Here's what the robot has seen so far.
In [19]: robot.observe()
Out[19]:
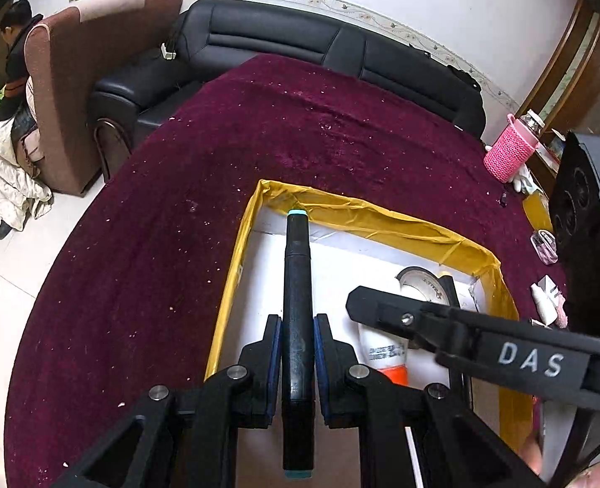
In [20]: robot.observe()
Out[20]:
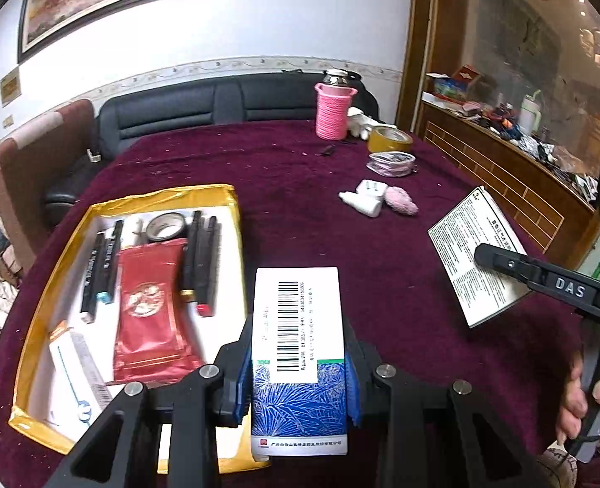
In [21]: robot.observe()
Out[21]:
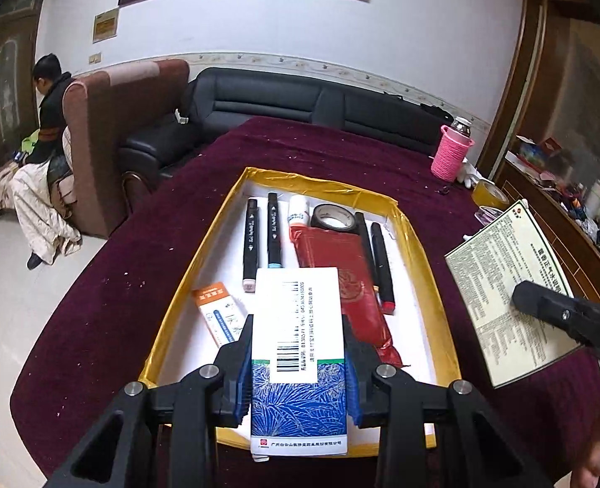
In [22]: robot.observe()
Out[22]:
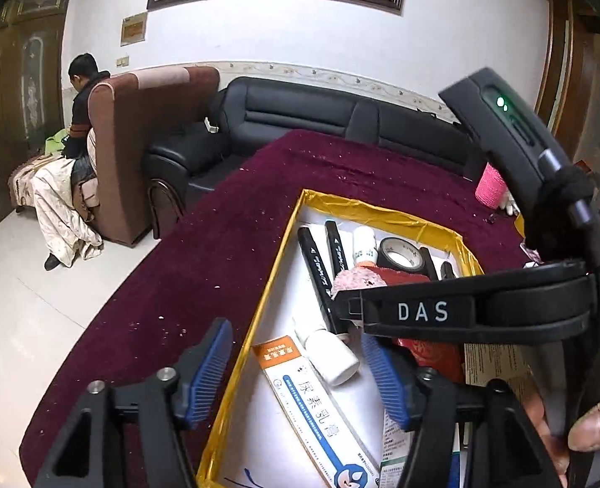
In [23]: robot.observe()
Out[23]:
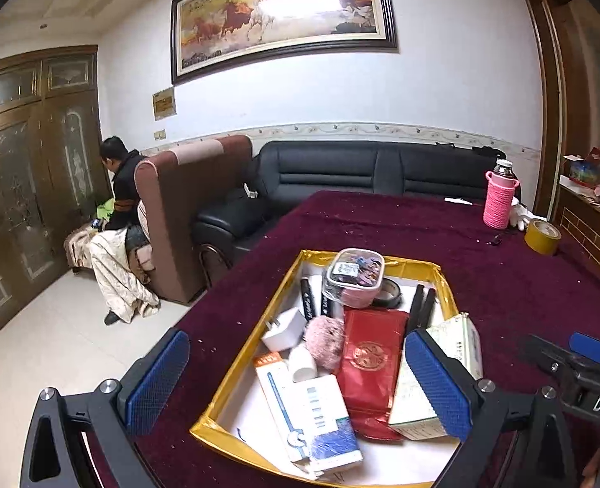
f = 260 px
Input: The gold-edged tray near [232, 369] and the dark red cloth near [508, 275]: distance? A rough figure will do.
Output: Roughly 491 mm.
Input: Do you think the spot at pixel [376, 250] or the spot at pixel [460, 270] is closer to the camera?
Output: The spot at pixel [460, 270] sits closer.
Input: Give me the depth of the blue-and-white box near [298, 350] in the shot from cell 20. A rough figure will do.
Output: Approximately 85 mm.
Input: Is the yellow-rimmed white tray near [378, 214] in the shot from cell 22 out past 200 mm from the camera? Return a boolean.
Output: true
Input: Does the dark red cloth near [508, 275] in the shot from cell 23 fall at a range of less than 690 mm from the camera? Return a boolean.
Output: true
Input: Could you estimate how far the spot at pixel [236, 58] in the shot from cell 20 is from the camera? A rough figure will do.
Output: Depth: 1336 mm.
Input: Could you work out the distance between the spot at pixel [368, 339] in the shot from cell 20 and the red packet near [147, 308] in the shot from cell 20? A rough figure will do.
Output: ~197 mm
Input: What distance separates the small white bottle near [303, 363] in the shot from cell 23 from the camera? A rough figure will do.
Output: Around 228 mm.
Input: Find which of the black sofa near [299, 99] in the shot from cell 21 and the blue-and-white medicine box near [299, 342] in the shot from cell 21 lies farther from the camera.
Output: It would be the black sofa.
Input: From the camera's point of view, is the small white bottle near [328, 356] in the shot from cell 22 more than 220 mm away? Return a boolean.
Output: false
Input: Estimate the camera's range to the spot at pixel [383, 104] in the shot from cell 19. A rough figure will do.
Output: Roughly 425 mm.
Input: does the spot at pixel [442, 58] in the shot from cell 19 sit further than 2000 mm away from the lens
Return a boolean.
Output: false
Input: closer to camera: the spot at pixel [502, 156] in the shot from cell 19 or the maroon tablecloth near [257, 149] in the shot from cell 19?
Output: The maroon tablecloth near [257, 149] in the shot from cell 19 is closer to the camera.
